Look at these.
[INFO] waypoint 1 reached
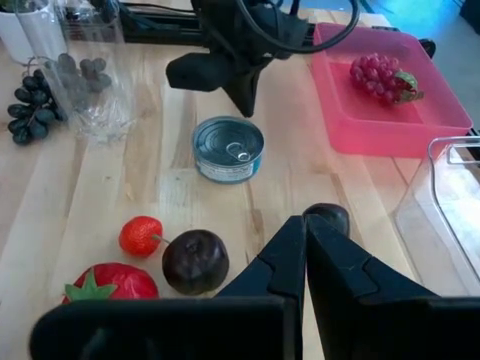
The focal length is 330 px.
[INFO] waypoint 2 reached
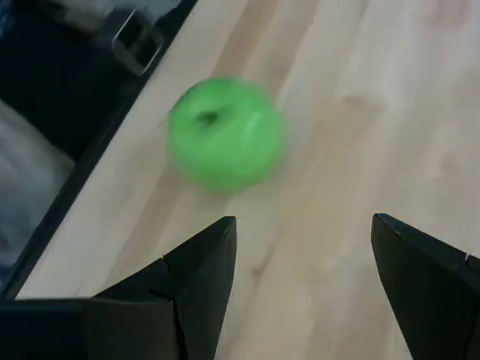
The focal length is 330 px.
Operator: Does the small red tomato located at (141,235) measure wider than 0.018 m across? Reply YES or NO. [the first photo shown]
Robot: YES
